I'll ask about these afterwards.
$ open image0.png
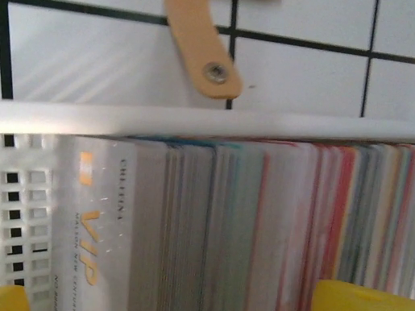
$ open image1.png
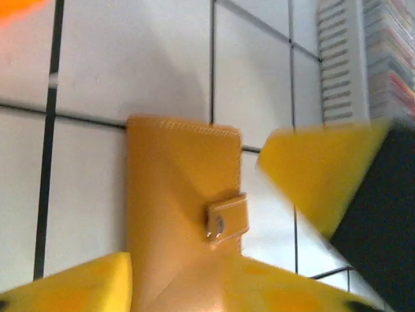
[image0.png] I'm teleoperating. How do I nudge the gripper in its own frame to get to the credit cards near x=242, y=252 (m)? Relative to the gripper's fingertips, the credit cards near x=242, y=252 is positioned 0.024 m to the right, 0.005 m up and 0.015 m forward.
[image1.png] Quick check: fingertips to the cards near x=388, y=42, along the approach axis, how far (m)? Projected onto the approach axis, the distance from the fingertips to the cards near x=388, y=42 comes to 0.209 m.
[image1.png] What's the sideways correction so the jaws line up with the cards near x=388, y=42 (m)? Centering the tool tip on the cards near x=388, y=42 calls for a sideways translation of 0.183 m to the right.
